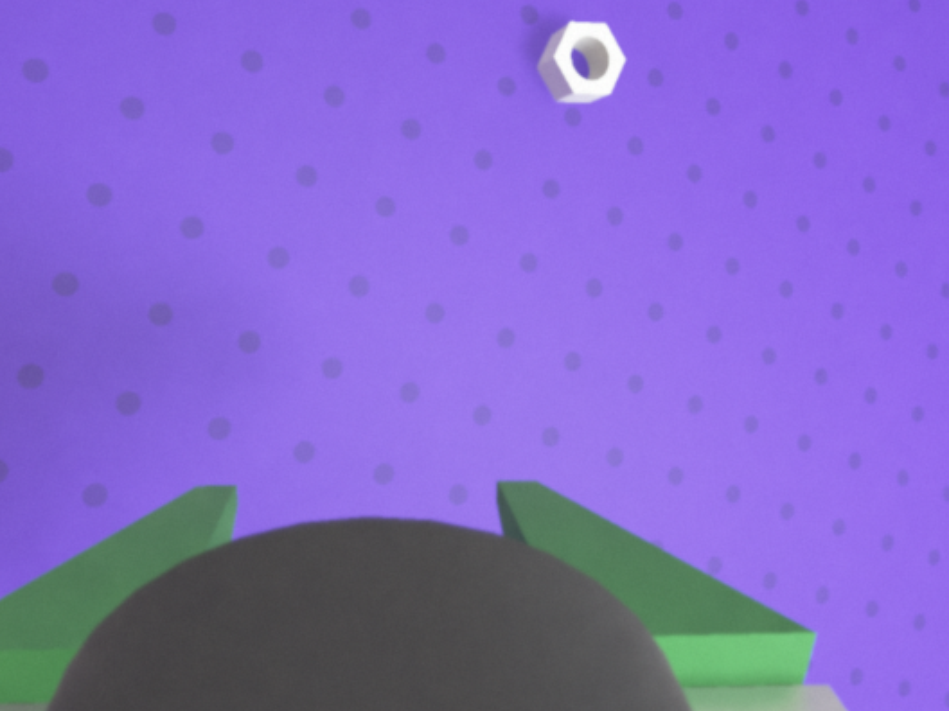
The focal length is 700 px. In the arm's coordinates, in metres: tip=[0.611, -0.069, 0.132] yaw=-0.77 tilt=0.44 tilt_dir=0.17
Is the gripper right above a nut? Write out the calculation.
Nut: pixel (595, 56)
Going straight down, the gripper lands at: (311, 431)
Offset right in the picture ~ 0.083 m
Offset up in the picture ~ 0.103 m
Picture right, in the arm's axes = (cos(yaw), sin(yaw)) = (cos(-0.77), sin(-0.77)) = (0.718, -0.696)
Picture up, in the arm's axes = (-sin(yaw), cos(yaw)) = (0.696, 0.718)
Move = offset right * picture right + offset up * picture up = 0.083 * (0.718, -0.696) + 0.103 * (0.696, 0.718) = (0.131, 0.016) m
Target = tip + move = (0.611, -0.069) + (0.131, 0.016) = (0.742, -0.053) m
Distance to move = sqrt(0.131**2 + 0.016**2) = 0.132 m
Lined up (within 0.02 m)? 0.132 >= 0.02, so no
